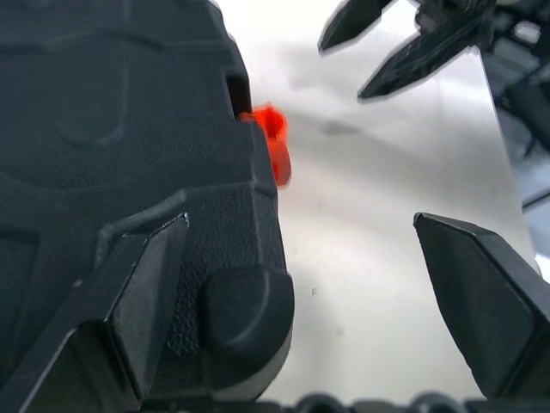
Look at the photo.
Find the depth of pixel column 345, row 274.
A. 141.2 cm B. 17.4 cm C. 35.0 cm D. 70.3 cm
B
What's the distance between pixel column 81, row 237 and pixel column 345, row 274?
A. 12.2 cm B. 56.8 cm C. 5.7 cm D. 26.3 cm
A
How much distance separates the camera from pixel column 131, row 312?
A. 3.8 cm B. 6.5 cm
B
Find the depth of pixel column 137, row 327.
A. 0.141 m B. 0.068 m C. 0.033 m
B
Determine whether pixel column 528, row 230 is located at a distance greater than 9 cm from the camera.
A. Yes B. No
A
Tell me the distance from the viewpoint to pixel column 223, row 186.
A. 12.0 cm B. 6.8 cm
A
